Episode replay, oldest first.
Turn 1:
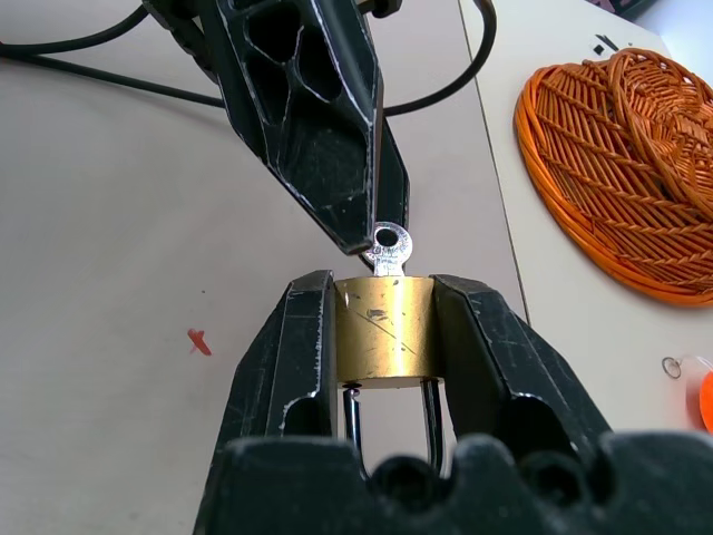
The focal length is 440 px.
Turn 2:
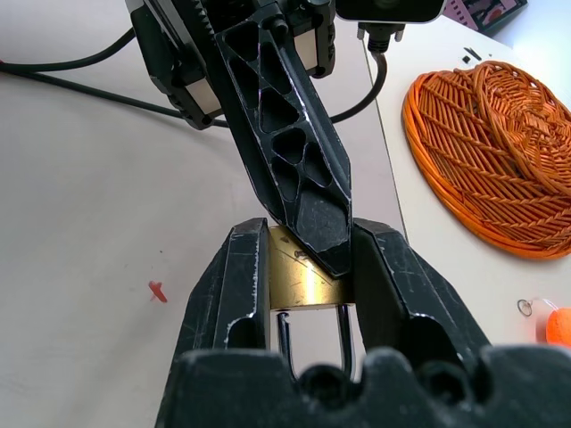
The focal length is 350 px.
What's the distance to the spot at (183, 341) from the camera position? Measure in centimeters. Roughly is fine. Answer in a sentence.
The spot at (183, 341) appears at a camera distance of 6 cm.
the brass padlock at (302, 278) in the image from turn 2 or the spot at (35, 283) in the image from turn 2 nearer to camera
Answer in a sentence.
Between the brass padlock at (302, 278) in the image from turn 2 and the spot at (35, 283) in the image from turn 2, the one that comes first in depth is the brass padlock at (302, 278) in the image from turn 2.
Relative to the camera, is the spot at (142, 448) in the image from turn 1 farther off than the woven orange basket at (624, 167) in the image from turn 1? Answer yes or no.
no
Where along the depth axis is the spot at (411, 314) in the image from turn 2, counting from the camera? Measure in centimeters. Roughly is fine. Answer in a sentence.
The image puts the spot at (411, 314) in the image from turn 2 at a depth of 6 cm.
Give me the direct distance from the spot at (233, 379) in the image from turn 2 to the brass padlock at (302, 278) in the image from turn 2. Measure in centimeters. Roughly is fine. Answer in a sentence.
The vector from the spot at (233, 379) in the image from turn 2 to the brass padlock at (302, 278) in the image from turn 2 has a length of 4 cm.
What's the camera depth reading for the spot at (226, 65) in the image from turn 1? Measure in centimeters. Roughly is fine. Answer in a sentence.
The spot at (226, 65) in the image from turn 1 lies at roughly 8 cm from the camera.
